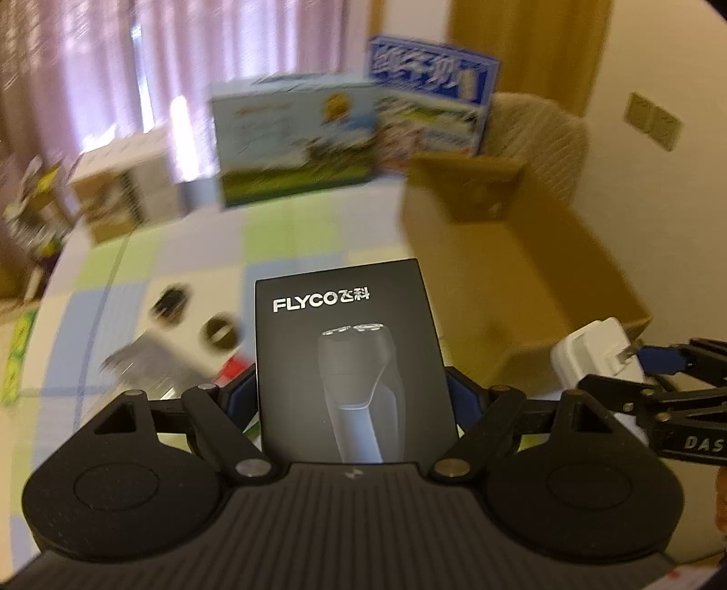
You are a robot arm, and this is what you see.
<question>How far off is the spot at (346,371) from the black FLYCO shaver box seen at (350,363)? Reply in plain English.</question>
<answer>The distance separating the black FLYCO shaver box seen at (350,363) and the spot at (346,371) is roughly 0.003m.</answer>
<question>Is the spot at (288,334) less than 0.3m from the camera? Write 1 for yes and 0 for no.</question>
<answer>1</answer>
<question>is the spot at (245,338) more distant from the lens than the black FLYCO shaver box seen at (350,363)
Write 1 for yes and 0 for no.</question>
<answer>1</answer>
<question>How far back is the spot at (448,38) relative to the spot at (322,279), as seen by the camera? Reply in plain English.</question>
<answer>The depth of the spot at (448,38) minus the depth of the spot at (322,279) comes out to 0.369m.</answer>
<question>The spot at (214,78) or the spot at (346,371), which one's closer? Reply in plain English.</question>
<answer>Measured from the camera, the closer of the spot at (346,371) and the spot at (214,78) is the spot at (346,371).</answer>
<question>For this image, determine the depth of the spot at (119,175). Reply in plain English.</question>
<answer>Judging by eye, the spot at (119,175) is 0.407m from the camera.</answer>
<question>If you measured straight from the spot at (245,338) to the spot at (448,38) with a ruler, what would you get? Reply in plain English.</question>
<answer>The distance from the spot at (245,338) to the spot at (448,38) is 0.655m.</answer>
